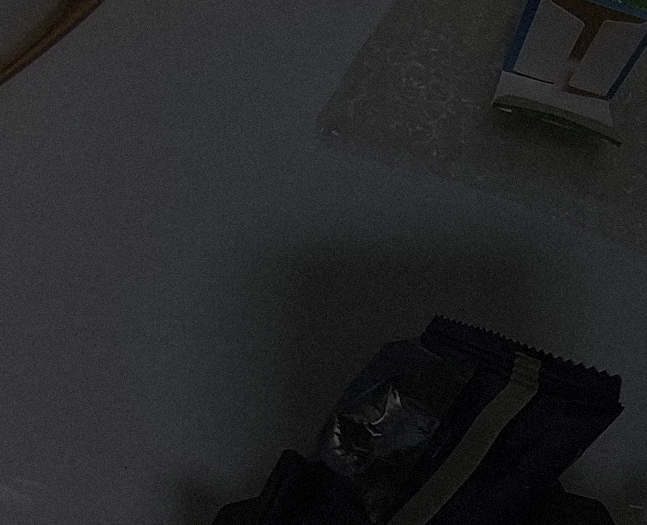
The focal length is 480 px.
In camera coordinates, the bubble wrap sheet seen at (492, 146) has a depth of 0.167 metres.
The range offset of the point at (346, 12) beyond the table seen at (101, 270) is 0.054 metres.
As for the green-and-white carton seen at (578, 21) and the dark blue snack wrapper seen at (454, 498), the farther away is the green-and-white carton.
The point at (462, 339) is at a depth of 0.096 metres.
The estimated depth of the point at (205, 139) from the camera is 0.194 metres.
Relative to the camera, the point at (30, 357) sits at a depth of 0.161 metres.
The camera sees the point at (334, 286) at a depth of 0.150 metres.
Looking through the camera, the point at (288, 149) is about 0.182 metres away.
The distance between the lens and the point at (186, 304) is 0.157 metres.
